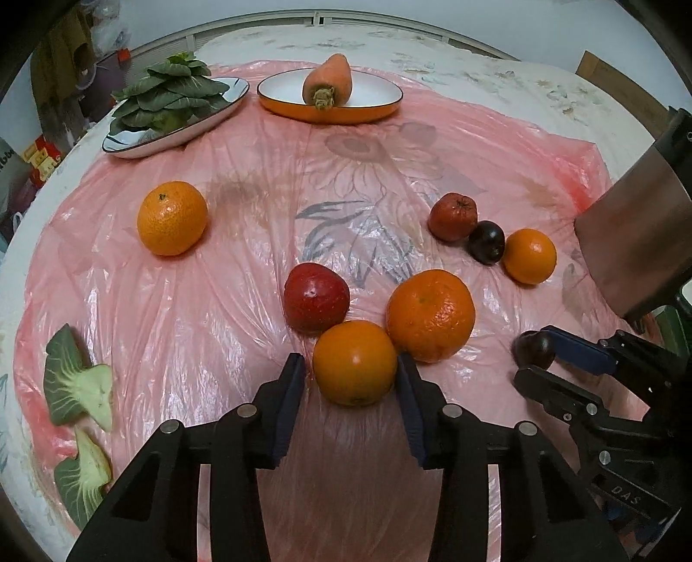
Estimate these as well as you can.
Operator: I'd like the distance from the camera to pixel <373, 281>. I need it in cm. Return JSON.
Robot: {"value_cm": 13.8}
Operator: How far does pixel <482, 89> lie from the point of view of this shot? I need it in cm. Return JSON.
Robot: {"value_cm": 39.2}
Operator: Okay, pixel <400, 106> versus pixel <449, 333>: which one's closer to the camera? Return JSON.
Robot: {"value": "pixel <449, 333>"}
